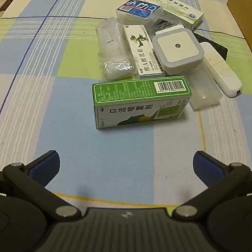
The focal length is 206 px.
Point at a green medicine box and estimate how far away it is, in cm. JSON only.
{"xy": [141, 102], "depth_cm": 22.4}
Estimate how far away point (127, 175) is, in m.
0.226
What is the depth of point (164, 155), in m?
0.244
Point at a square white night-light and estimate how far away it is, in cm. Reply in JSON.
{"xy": [177, 49], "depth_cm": 27.4}
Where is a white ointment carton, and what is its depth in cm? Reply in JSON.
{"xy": [141, 51], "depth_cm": 30.9}
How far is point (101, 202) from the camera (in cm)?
20.6
